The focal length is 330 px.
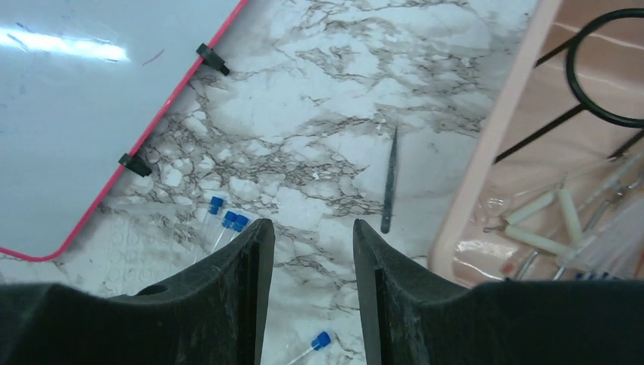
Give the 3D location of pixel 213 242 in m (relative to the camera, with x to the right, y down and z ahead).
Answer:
(-0.122, 0.064, 0.365)

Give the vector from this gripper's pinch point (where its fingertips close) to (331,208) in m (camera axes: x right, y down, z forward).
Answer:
(0.013, 0.007, 0.203)

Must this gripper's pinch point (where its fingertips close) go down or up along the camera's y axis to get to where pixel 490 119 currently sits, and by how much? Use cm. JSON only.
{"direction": "up", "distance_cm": 5.9}

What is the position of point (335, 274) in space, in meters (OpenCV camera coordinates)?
(0.012, 0.092, 0.340)

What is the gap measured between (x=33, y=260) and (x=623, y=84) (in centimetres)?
64.8

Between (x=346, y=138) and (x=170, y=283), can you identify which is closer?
(x=170, y=283)

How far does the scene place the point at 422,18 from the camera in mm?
374

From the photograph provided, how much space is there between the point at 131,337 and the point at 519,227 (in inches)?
13.63

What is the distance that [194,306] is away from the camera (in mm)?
61

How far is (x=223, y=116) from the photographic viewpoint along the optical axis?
39.3 cm

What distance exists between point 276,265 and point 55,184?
0.254 meters

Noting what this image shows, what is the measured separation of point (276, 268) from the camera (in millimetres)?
351

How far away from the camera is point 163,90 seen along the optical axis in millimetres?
370

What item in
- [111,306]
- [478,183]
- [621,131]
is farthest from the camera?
[621,131]

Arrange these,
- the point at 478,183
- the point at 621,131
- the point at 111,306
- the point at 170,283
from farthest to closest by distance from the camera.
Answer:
the point at 621,131, the point at 478,183, the point at 170,283, the point at 111,306

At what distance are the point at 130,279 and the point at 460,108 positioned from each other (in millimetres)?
415

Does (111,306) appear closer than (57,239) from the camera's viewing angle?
Yes

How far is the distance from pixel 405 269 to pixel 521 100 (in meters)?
0.327

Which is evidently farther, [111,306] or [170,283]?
[170,283]

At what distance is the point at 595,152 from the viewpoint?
31.6cm

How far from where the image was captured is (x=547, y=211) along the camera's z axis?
1.029 ft

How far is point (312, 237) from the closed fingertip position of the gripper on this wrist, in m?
0.205

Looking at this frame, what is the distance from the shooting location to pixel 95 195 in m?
0.372

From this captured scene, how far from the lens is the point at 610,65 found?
314 mm

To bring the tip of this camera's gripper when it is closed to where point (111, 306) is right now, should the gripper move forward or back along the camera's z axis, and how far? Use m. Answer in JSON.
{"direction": "back", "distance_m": 0.107}

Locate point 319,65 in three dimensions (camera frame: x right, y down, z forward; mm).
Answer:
(-5, -138, 384)

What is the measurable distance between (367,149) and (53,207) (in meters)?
0.350
